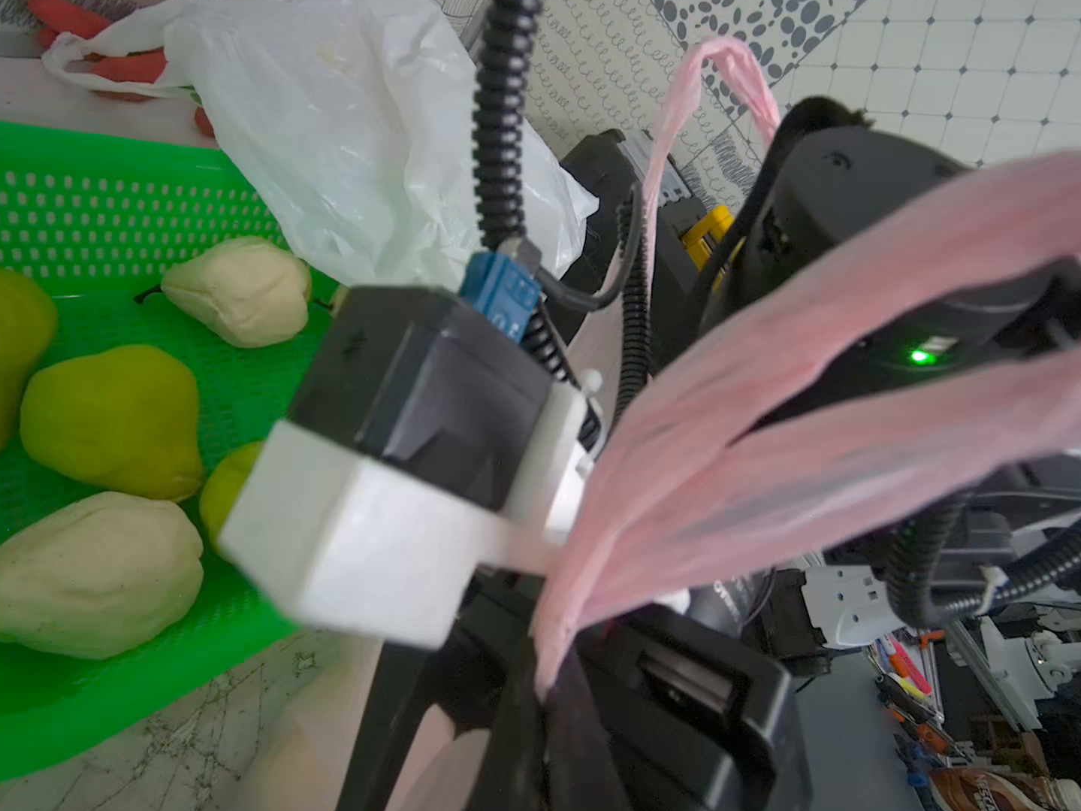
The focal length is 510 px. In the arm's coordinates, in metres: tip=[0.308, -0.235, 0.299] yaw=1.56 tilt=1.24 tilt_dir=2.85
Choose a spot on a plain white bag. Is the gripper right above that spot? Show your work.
Plain white bag: pixel (344, 121)
Spot straight below the gripper: (425, 701)
Gap right in the picture: about -0.070 m
Gap up in the picture: about 0.343 m
Picture right, in the arm's axes = (cos(yaw), sin(yaw)) = (cos(1.56), sin(1.56)) = (0.011, 1.000)
Picture up, in the arm's axes = (-sin(yaw), cos(yaw)) = (-1.000, 0.011)
Move = gap right * picture right + gap up * picture up = -0.070 * (0.011, 1.000) + 0.343 * (-1.000, 0.011) = (-0.344, -0.066) m
New position = tip + move = (0.308, -0.235) + (-0.344, -0.066) = (-0.036, -0.301) m
Distance to move = sqrt((-0.344)^2 + (-0.066)^2) = 0.350 m
Lined up (within 0.02 m)? 0.350 >= 0.02, so no
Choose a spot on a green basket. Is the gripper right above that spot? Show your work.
Green basket: pixel (69, 199)
Spot straight below the gripper: (425, 701)
Gap right in the picture: about -0.172 m
Gap up in the picture: about 0.225 m
Picture right, in the arm's axes = (cos(yaw), sin(yaw)) = (cos(1.56), sin(1.56)) = (0.011, 1.000)
Picture up, in the arm's axes = (-sin(yaw), cos(yaw)) = (-1.000, 0.011)
Move = gap right * picture right + gap up * picture up = -0.172 * (0.011, 1.000) + 0.225 * (-1.000, 0.011) = (-0.227, -0.170) m
New position = tip + move = (0.308, -0.235) + (-0.227, -0.170) = (0.081, -0.405) m
Distance to move = sqrt((-0.227)^2 + (-0.170)^2) = 0.284 m
Lined up (within 0.02 m)? 0.284 >= 0.02, so no
